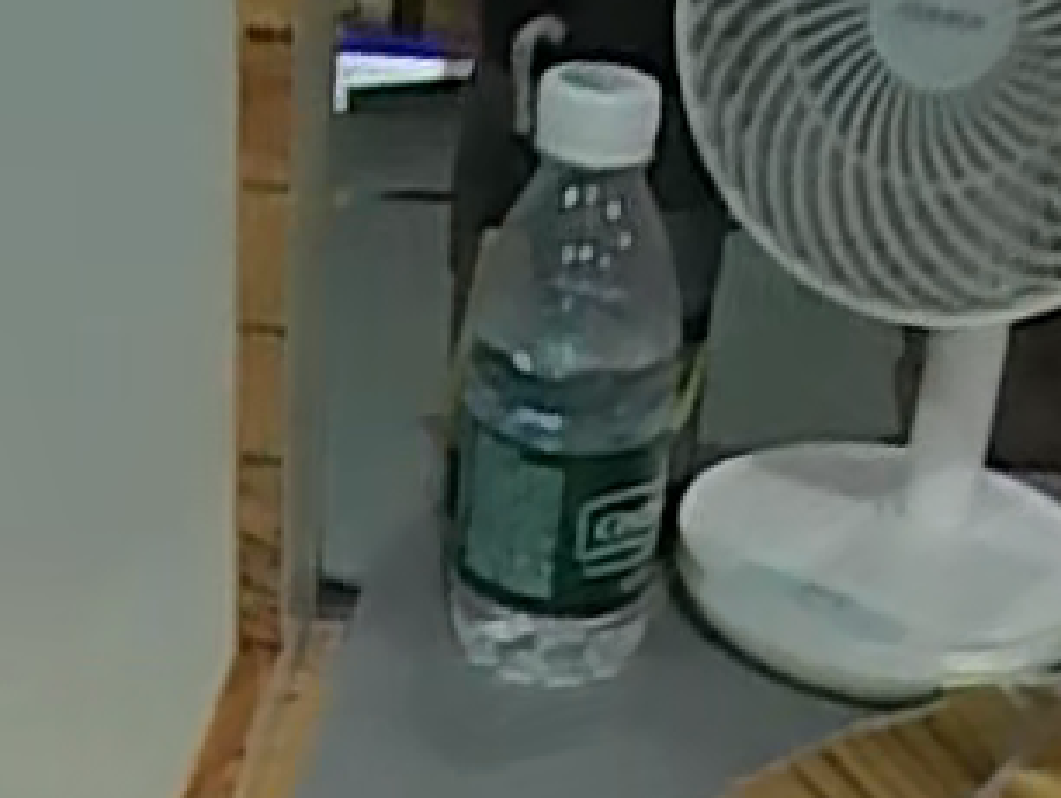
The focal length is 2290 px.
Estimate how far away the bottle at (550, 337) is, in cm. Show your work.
Edge pixels: (593, 63), (546, 689)
Physical span ~ 17.9 cm
Span in pixels = sqrt((593 - 546)**2 + (689 - 63)**2) = 628 px
Depth = focal length * physical span / span in pixels = 2290 * 17.9 / 628 = 65.3 cm
